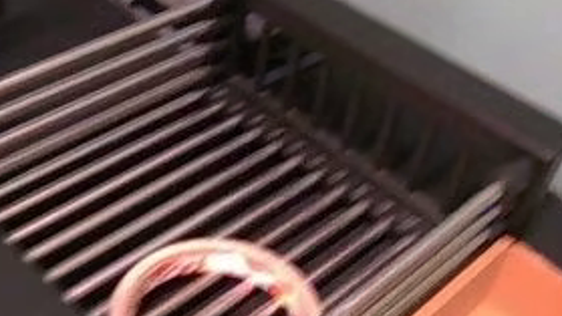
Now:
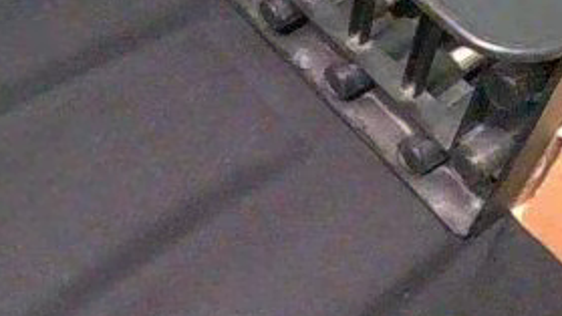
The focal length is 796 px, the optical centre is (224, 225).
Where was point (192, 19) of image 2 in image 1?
out of view
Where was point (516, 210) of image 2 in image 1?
out of view
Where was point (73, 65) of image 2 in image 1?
out of view
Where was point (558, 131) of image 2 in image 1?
out of view
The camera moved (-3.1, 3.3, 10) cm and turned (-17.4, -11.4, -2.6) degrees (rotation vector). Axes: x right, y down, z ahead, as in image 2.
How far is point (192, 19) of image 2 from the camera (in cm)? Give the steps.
In image 1: out of view, so can't triangulate
Estimated depth ≈ 26.1 cm
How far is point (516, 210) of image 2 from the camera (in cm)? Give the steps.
In image 1: out of view, so can't triangulate
Estimated depth ≈ 21.8 cm
